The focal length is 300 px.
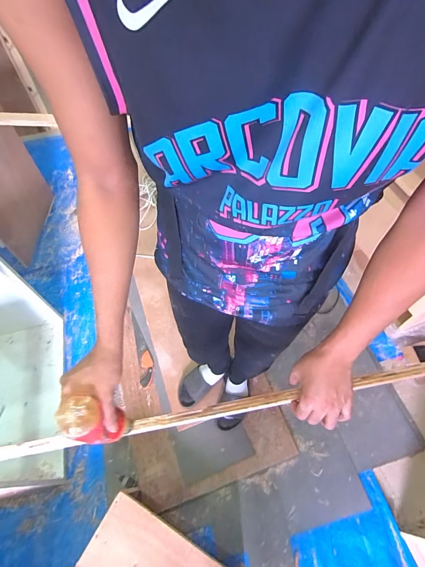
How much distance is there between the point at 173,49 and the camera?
19.8 centimetres

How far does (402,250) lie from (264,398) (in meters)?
0.347

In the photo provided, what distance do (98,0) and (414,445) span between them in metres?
1.490

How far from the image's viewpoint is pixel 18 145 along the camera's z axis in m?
1.538

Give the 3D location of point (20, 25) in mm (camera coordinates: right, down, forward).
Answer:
(-137, -184, 215)

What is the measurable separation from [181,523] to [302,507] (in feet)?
1.384

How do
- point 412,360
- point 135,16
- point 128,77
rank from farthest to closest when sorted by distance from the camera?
point 412,360, point 128,77, point 135,16

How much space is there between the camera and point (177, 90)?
0.733 ft

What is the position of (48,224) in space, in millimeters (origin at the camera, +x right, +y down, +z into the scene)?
(-955, -342, 1753)

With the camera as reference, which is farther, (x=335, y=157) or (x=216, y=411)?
(x=216, y=411)

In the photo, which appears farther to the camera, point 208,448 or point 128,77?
point 208,448

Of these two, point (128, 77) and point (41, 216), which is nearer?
point (128, 77)

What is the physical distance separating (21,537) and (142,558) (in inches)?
20.51

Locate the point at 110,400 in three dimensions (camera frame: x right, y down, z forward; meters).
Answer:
(-0.157, 0.181, 0.464)

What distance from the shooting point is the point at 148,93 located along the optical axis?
232mm

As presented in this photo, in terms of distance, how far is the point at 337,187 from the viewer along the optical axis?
0.275 m

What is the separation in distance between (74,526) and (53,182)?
183.0 cm

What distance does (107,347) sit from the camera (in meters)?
0.463

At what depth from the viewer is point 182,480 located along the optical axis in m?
1.102

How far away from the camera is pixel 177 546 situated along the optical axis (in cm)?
84.6

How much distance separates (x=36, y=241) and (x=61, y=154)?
2.489 ft

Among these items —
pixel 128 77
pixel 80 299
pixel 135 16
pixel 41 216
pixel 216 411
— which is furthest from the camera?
pixel 41 216

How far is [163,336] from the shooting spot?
137.1cm
